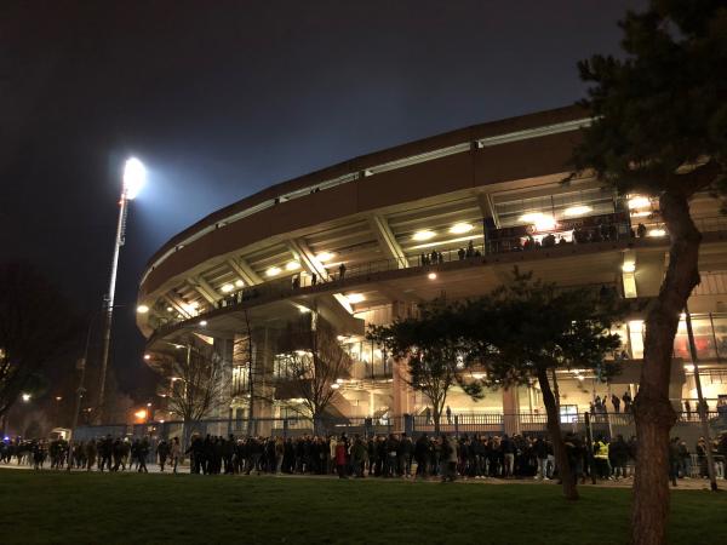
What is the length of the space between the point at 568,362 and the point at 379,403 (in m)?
31.5

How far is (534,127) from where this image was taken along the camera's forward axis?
100 ft

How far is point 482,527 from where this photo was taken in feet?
28.4

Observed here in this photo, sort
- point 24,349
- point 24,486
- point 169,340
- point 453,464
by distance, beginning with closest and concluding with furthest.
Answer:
point 24,486 < point 453,464 < point 24,349 < point 169,340

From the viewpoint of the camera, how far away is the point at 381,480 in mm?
16922

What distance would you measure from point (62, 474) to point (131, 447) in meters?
5.36

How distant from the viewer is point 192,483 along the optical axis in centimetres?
1460

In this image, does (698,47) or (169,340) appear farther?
(169,340)

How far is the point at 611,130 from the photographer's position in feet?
24.7

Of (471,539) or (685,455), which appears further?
(685,455)

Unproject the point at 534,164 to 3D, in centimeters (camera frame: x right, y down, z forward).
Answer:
(868, -549, 2939)

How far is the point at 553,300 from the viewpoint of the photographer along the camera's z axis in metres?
12.4

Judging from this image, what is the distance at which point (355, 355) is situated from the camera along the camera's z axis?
39312 millimetres

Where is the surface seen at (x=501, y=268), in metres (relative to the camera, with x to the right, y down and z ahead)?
(7.25, -0.22, 30.64)

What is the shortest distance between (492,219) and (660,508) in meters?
26.7

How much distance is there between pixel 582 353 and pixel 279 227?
1065 inches

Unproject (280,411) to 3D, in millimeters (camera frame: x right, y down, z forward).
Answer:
(-5747, 9606, 40219)

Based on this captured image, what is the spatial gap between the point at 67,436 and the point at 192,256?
1683 centimetres

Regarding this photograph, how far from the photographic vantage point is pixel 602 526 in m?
8.63

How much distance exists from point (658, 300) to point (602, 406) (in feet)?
74.5

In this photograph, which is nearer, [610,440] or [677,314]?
[677,314]

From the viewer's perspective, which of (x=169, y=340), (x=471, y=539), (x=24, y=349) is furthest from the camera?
(x=169, y=340)

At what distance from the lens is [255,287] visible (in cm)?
4209
